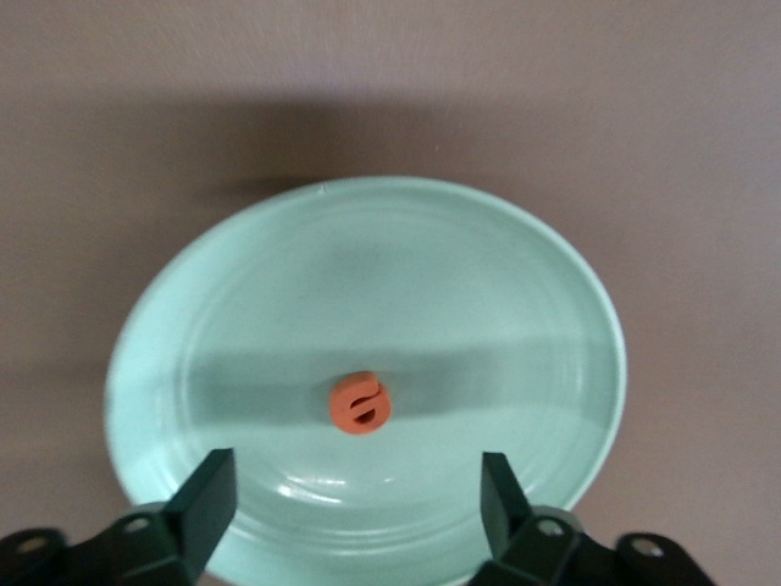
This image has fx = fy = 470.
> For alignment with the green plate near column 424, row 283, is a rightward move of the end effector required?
Yes.
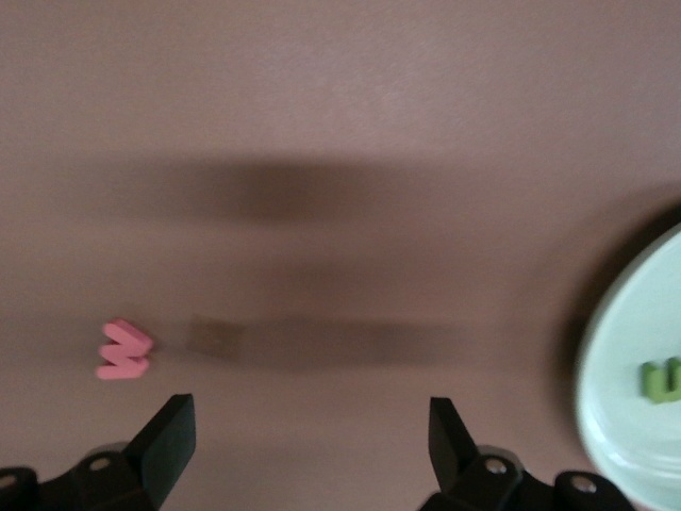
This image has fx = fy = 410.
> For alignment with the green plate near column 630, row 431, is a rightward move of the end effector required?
Yes.
